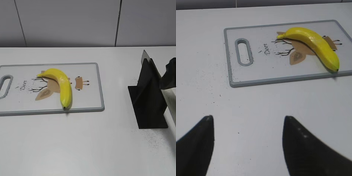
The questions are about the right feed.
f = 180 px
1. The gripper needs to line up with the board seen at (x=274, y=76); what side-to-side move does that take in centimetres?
Approximately 6.6 cm to the right.
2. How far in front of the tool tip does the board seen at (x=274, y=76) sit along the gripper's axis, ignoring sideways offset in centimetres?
I'd say 31.4 cm.
